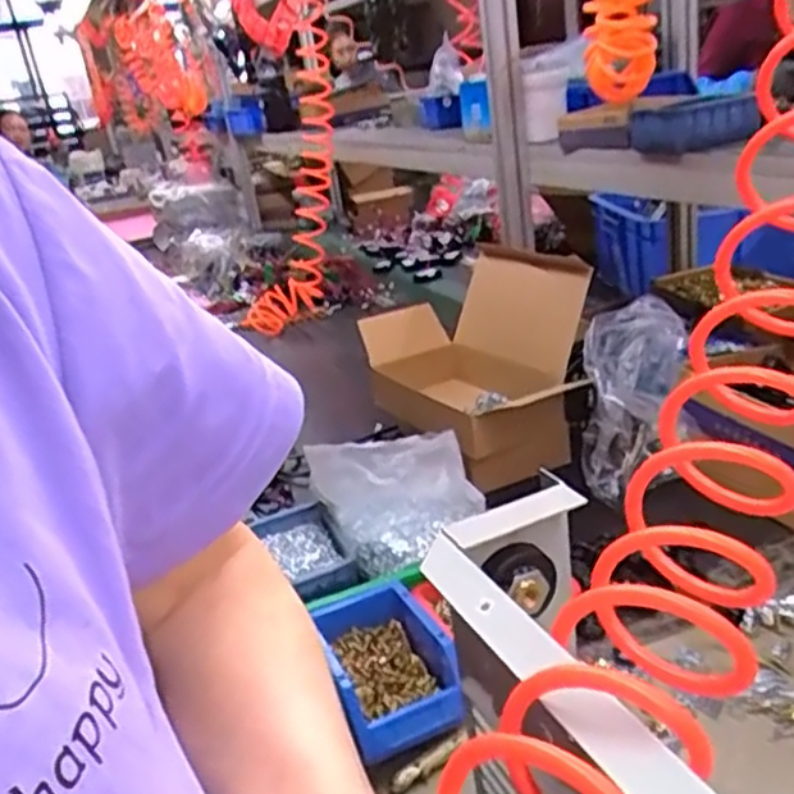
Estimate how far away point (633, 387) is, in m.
0.967
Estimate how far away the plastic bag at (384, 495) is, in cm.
84.2
